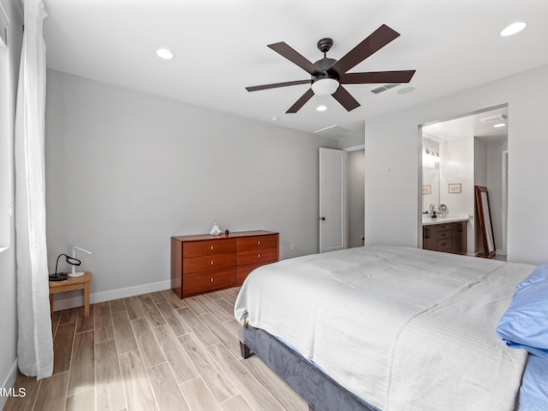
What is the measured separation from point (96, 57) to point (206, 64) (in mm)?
1083

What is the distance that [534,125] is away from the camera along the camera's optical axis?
2.76 metres

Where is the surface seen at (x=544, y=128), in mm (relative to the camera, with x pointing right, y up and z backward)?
(2777, 793, -2705)

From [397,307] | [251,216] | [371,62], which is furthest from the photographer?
[251,216]

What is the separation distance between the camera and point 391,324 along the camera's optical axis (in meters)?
1.14

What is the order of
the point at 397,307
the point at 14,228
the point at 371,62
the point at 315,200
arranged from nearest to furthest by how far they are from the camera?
1. the point at 397,307
2. the point at 14,228
3. the point at 371,62
4. the point at 315,200

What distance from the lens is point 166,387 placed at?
5.38 ft

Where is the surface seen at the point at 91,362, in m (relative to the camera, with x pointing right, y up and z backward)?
(-1.39, -1.19, -1.86)

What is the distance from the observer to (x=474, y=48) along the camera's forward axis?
2.40m

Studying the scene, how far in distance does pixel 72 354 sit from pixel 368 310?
7.45 feet

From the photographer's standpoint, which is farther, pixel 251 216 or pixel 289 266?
pixel 251 216

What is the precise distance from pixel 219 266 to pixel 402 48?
3.17m

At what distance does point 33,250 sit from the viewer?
64.6 inches

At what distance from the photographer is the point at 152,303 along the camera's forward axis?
2.97m

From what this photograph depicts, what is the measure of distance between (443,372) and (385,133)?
3.73 m

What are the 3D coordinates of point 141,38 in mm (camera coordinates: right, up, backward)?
(-1175, 1467, -2177)

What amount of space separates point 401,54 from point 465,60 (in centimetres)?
70

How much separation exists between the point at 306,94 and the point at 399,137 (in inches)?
84.7

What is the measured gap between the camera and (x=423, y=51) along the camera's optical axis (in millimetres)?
2421

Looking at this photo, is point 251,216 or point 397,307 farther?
point 251,216

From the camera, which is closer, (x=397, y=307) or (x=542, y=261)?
(x=397, y=307)

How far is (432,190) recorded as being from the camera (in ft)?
18.3

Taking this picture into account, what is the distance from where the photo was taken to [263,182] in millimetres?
4507
